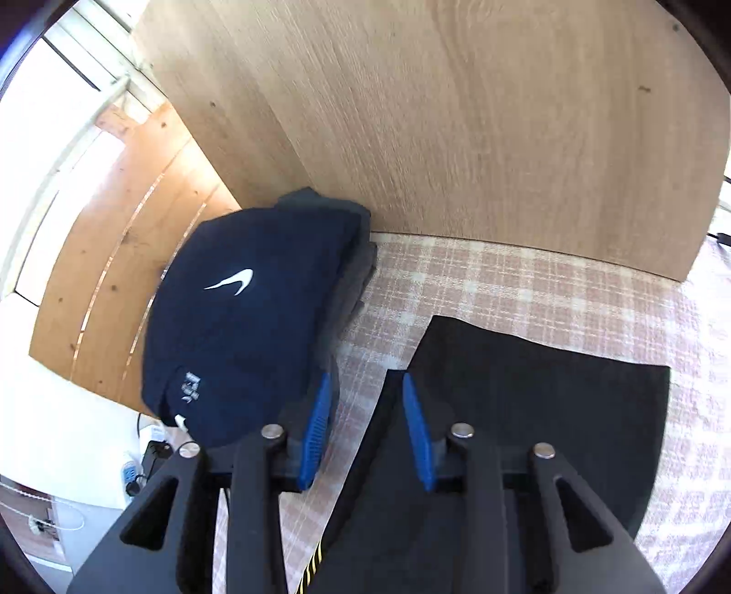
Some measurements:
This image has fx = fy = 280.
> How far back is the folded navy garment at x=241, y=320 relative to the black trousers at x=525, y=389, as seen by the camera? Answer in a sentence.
The folded navy garment at x=241, y=320 is farther by 5.0 centimetres.
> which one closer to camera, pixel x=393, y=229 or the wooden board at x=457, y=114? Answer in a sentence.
The nearer one is the wooden board at x=457, y=114.
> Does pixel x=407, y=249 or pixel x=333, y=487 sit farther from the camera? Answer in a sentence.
It would be pixel x=407, y=249.
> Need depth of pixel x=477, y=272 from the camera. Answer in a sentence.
Pixel x=477, y=272 sits about 22.0 centimetres away.
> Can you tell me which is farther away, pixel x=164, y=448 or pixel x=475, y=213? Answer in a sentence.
My answer is pixel x=164, y=448.
